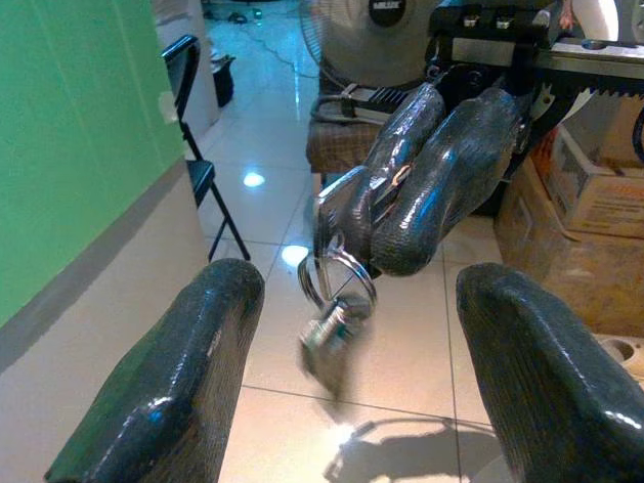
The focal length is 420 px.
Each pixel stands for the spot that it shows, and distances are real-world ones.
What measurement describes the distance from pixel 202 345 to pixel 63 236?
0.44m

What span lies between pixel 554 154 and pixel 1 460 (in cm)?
127.2

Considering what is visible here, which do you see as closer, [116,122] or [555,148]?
[116,122]

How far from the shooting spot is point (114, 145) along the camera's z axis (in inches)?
19.40

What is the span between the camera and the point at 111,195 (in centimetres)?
49.8

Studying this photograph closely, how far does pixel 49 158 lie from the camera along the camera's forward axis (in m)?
0.40

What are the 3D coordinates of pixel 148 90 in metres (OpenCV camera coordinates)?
(-0.232, -0.203, 0.556)

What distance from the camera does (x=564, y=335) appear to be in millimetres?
66

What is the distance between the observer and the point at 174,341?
0.213 ft

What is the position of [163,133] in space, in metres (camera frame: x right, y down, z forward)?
(-0.232, -0.158, 0.606)

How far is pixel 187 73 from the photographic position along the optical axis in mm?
944

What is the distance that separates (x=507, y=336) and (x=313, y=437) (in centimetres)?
92.9

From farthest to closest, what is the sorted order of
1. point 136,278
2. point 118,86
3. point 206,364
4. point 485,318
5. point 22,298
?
point 136,278 → point 118,86 → point 22,298 → point 485,318 → point 206,364

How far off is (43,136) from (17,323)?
7.13 inches

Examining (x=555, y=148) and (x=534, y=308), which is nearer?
(x=534, y=308)

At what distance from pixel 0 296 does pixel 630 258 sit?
3.859ft

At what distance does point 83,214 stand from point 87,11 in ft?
0.70

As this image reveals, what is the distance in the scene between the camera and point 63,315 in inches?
18.02

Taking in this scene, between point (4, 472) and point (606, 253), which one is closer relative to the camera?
point (4, 472)

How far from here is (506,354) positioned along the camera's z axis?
3.02 inches

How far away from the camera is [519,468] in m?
0.07

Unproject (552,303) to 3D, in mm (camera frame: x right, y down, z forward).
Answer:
(41, 11, 74)

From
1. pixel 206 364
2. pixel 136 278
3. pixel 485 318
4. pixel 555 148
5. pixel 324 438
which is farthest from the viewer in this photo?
pixel 555 148
